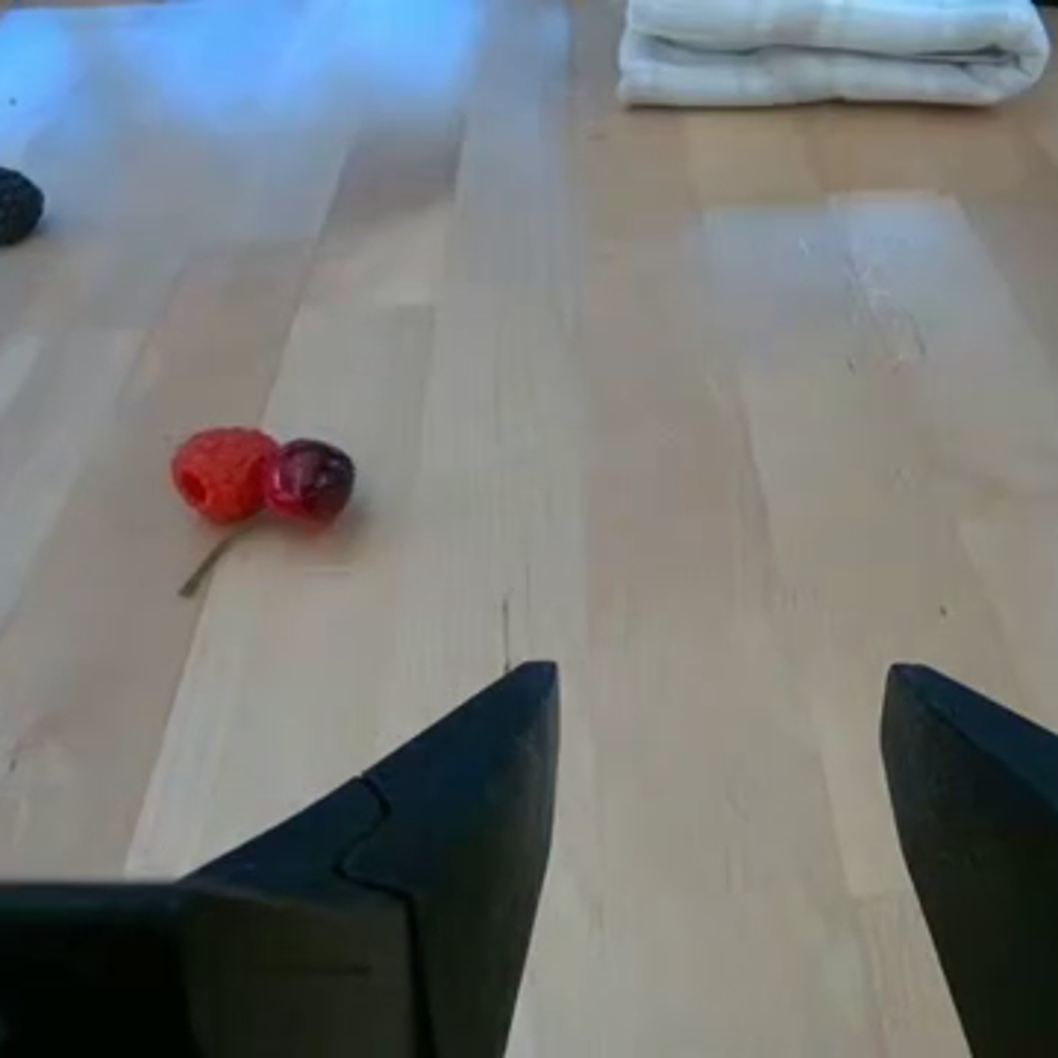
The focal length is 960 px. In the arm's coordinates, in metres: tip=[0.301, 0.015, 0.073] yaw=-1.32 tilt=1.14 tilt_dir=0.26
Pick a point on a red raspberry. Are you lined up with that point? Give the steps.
Red raspberry: pixel (224, 456)
Going straight down, the gripper lands at: (716, 978)
Gap right in the picture ≈ -0.117 m
Gap up in the picture ≈ 0.120 m
Picture right, in the arm's axes = (cos(yaw), sin(yaw)) = (cos(-1.32), sin(-1.32)) = (0.248, -0.969)
Picture up, in the arm's axes = (-sin(yaw), cos(yaw)) = (0.969, 0.248)
Move = gap right × picture right + gap up × picture up = -0.117 × (0.248, -0.969) + 0.120 × (0.969, 0.248) = (0.087, 0.143) m
New position = tip + move = (0.301, 0.015) + (0.087, 0.143) = (0.388, 0.158) m
Distance to move = √(0.087² + 0.143²) = 0.167 m
Lined up (within 0.02 m)? 0.167 ≥ 0.02, so no
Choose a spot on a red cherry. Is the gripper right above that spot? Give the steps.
Red cherry: pixel (310, 471)
Going straight down, the gripper lands at: (716, 978)
Gap right in the picture ≈ -0.094 m
Gap up in the picture ≈ 0.115 m
Picture right, in the arm's axes = (cos(yaw), sin(yaw)) = (cos(-1.32), sin(-1.32)) = (0.248, -0.969)
Picture up, in the arm's axes = (-sin(yaw), cos(yaw)) = (0.969, 0.248)
Move = gap right × picture right + gap up × picture up = -0.094 × (0.248, -0.969) + 0.115 × (0.969, 0.248) = (0.088, 0.120) m
New position = tip + move = (0.301, 0.015) + (0.088, 0.120) = (0.389, 0.135) m
Distance to move = √(0.088² + 0.120²) = 0.149 m
Lined up (within 0.02 m)? 0.149 ≥ 0.02, so no
